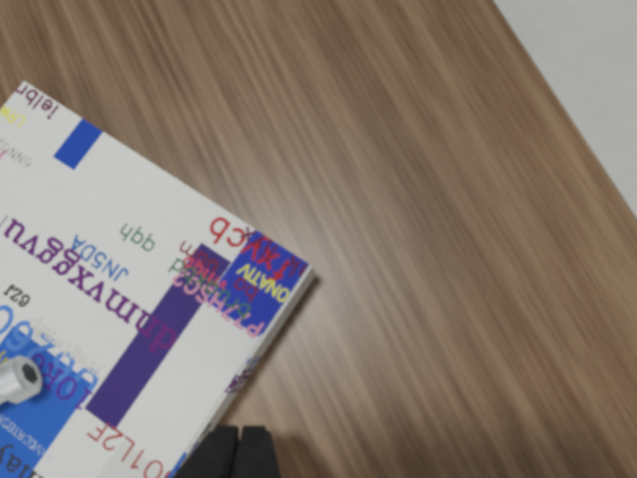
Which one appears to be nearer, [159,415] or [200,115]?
[159,415]

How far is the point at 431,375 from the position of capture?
173mm

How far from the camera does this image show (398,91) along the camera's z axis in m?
0.196

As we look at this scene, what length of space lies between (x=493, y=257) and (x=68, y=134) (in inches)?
5.78

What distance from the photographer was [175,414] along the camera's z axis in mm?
161

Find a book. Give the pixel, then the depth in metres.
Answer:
(96, 323), 0.169 metres

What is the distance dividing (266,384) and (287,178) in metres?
0.070

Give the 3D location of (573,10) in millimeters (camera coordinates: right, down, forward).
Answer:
(428, -384, 927)

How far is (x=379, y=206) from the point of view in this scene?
187mm

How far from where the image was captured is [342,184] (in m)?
0.190

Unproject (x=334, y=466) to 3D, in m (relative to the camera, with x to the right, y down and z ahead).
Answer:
(0.005, 0.071, 0.169)

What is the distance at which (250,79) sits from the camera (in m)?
0.202

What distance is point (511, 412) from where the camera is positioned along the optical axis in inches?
6.64

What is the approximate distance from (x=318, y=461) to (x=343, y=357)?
3.3 centimetres

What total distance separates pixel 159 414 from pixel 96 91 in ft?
0.395

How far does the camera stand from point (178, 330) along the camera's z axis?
167mm
